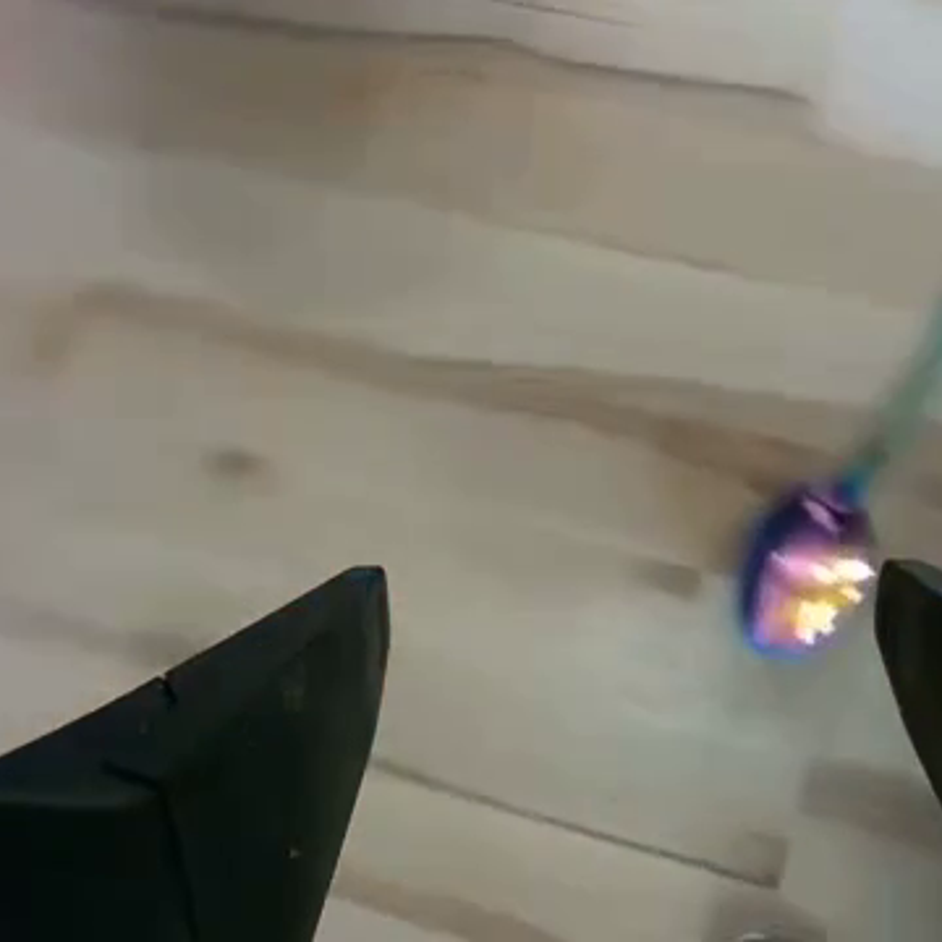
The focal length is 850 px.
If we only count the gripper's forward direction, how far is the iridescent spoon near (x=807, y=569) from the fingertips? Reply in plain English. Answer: 124 millimetres in the pointing direction.
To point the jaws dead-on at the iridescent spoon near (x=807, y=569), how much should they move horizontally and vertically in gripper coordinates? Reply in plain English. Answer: It's 57 millimetres to the right and 59 millimetres down in the gripper's frame.
